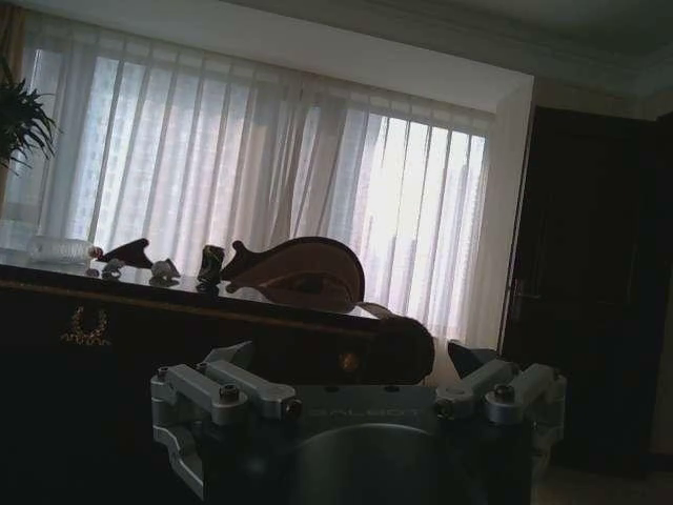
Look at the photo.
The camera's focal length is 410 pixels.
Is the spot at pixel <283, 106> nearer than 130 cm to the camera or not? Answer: No
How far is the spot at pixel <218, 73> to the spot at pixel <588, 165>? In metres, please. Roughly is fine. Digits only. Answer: 2.63
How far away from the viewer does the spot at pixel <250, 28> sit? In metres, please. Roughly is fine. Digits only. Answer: 2.52
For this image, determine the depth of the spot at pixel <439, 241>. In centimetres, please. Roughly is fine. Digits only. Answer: 340
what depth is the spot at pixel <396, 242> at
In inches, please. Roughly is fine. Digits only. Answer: 132
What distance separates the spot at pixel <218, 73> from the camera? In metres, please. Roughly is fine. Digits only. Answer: 3.13
